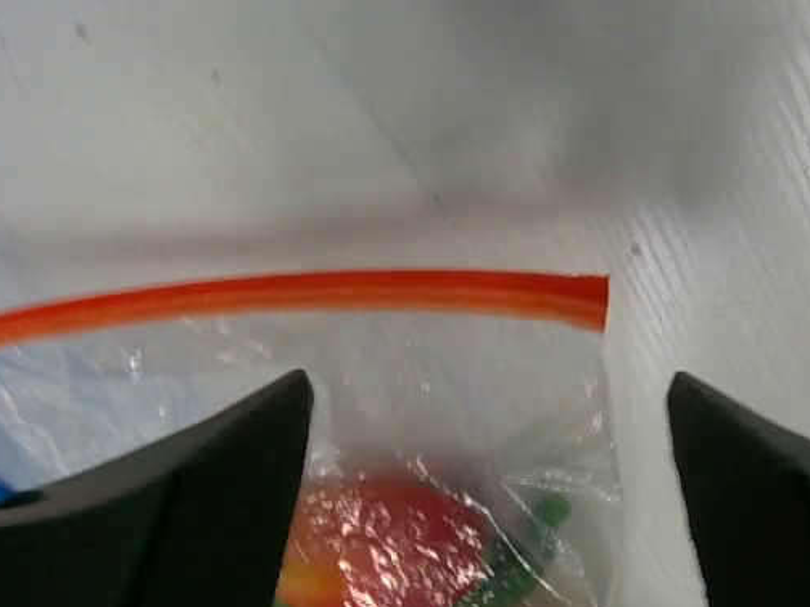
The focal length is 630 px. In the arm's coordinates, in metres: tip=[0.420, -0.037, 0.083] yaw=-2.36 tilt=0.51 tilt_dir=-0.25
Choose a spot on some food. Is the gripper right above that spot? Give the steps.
Food: pixel (388, 551)
Where the gripper would land: (543, 310)
Offset right in the picture ≈ -0.060 m
Offset up in the picture ≈ -0.112 m
Picture right, in the arm's axes = (cos(yaw), sin(yaw)) = (cos(-2.36), sin(-2.36)) = (-0.710, -0.704)
Picture up, in the arm's axes = (-sin(yaw), cos(yaw)) = (0.704, -0.710)
Move = offset right · picture right + offset up · picture up = -0.060 · (-0.710, -0.704) + (-0.112) · (0.704, -0.710) = (-0.036, 0.122) m
Goal = tip + move = (0.420, -0.037) + (-0.036, 0.122) = (0.384, 0.085) m
Distance to move = √((-0.036)² + 0.122²) = 0.127 m
Lined up (within 0.02 m)? 0.127 ≥ 0.02, so no
